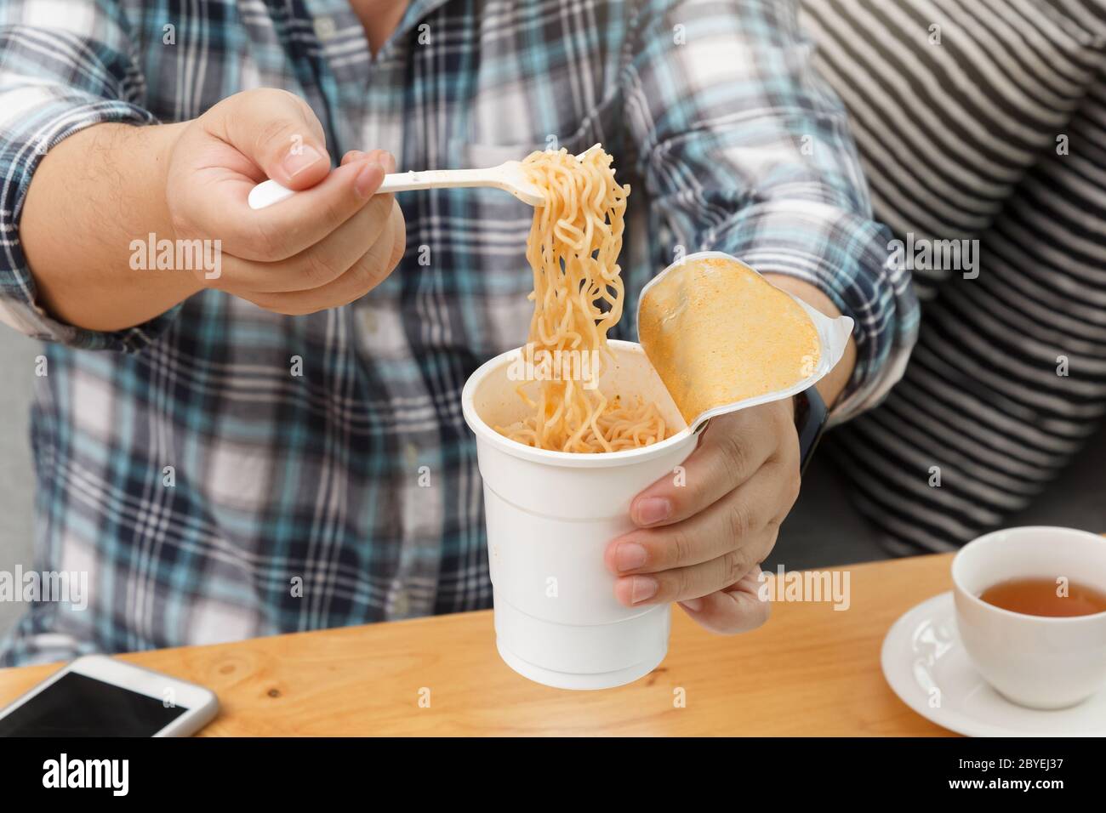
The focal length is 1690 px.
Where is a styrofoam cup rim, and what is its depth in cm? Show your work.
Location: (545, 453)
Edges: (461, 403), (682, 442)
Size in the image = √((682 − 461)² + (442 − 403)²) = 224 px
Actual size ≈ 9.2 cm
Distance = focal length × actual size ÷ size in the image = 1690 × 9.2 ÷ 224 = 69.4 cm
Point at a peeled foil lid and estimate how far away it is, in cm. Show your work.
Location: (732, 338)
Edges: (637, 315), (839, 360)
Size in the image = √((839 − 637)² + (360 − 315)²) = 207 px
Actual size ≈ 8.7 cm
Distance = focal length × actual size ÷ size in the image = 1690 × 8.7 ÷ 207 = 71.0 cm
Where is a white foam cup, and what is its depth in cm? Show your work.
Location: (567, 530)
Edges: (521, 350), (578, 686)
Size in the image = √((578 − 521)² + (686 − 350)²) = 341 px
Actual size ≈ 14.6 cm
Distance = focal length × actual size ÷ size in the image = 1690 × 14.6 ÷ 341 = 72.4 cm
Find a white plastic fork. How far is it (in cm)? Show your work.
Location: (431, 180)
Edges: (249, 197), (597, 147)
Size in the image = √((597 − 249)² + (197 − 147)²) = 352 px
Actual size ≈ 14.5 cm
Distance = focal length × actual size ÷ size in the image = 1690 × 14.5 ÷ 352 = 69.6 cm
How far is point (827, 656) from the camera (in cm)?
87.5
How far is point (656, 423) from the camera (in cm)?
75.7
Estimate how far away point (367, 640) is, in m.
0.881
